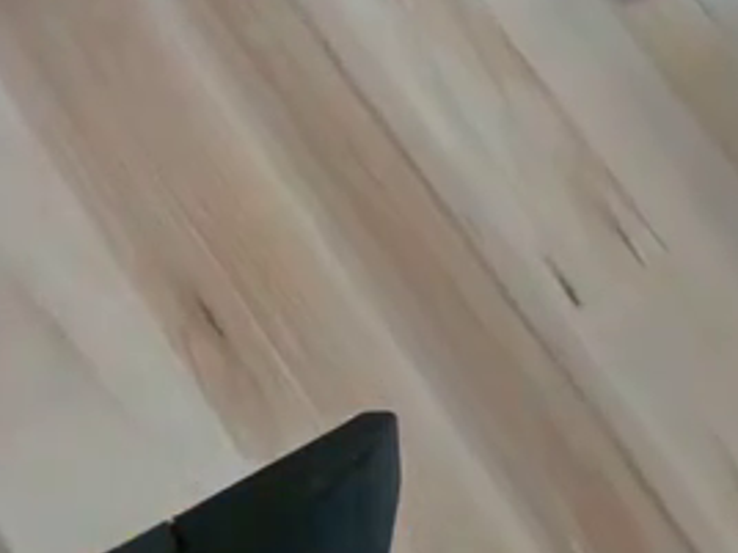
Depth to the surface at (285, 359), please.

208 millimeters

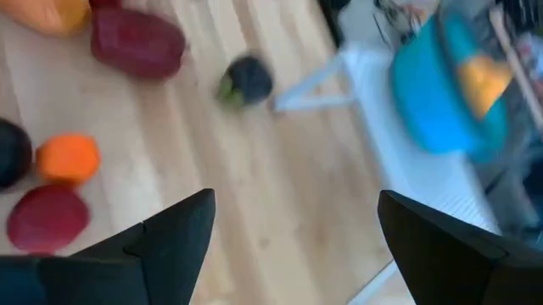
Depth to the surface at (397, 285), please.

443 millimeters

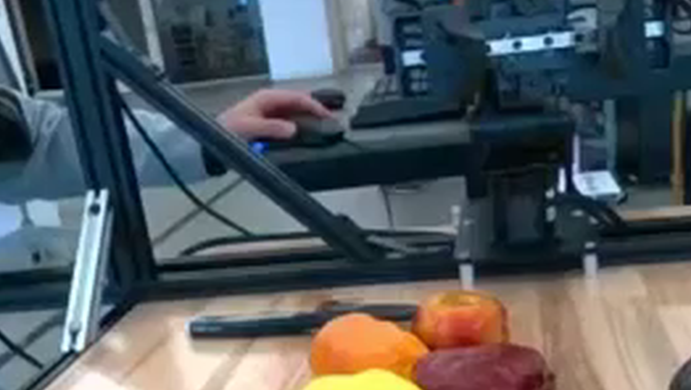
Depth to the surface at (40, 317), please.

791 millimeters

